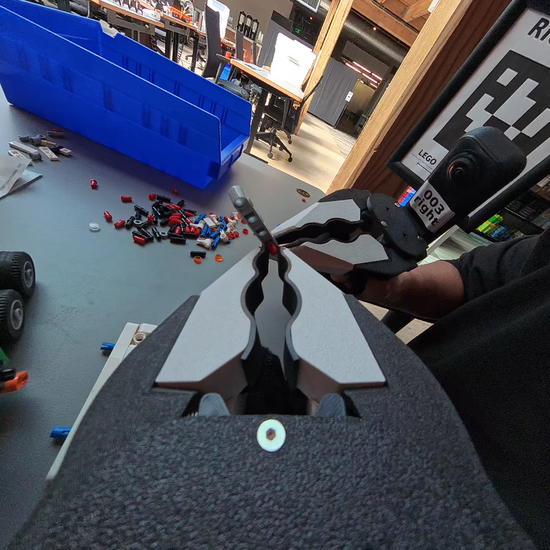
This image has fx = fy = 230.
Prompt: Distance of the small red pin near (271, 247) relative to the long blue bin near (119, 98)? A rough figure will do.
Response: 31 centimetres

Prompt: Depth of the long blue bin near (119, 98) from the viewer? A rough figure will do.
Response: 28 centimetres

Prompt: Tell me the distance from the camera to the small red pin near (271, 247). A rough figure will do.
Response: 14 centimetres

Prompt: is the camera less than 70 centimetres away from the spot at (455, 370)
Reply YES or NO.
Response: YES

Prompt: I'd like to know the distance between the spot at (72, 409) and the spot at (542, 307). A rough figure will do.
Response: 39 centimetres

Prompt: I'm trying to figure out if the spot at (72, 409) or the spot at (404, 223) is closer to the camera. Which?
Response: The spot at (72, 409)

